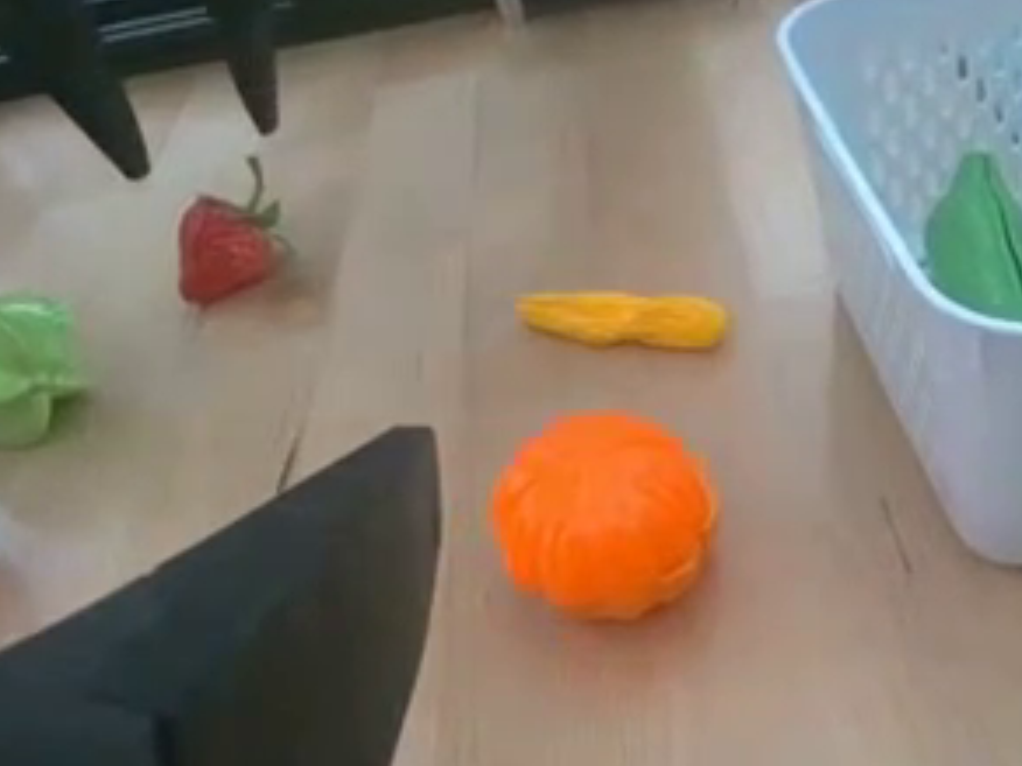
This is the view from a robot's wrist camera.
Operator: Suppose the photo is turned upside down. Does the orange toy pumpkin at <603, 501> end up nearer the bottom than the strawberry at <229, 243>?
a. yes
b. no
Robot: b
Operator: Turn the photo upside down with a half-turn. Is the orange toy pumpkin then to the left or right of the strawberry at <229, 243>?
a. right
b. left
Robot: b
Operator: With the origin at the orange toy pumpkin and x increasing to the left in the image, is the strawberry at <229, 243>'s x coordinate positive or negative?
a. positive
b. negative
Robot: a
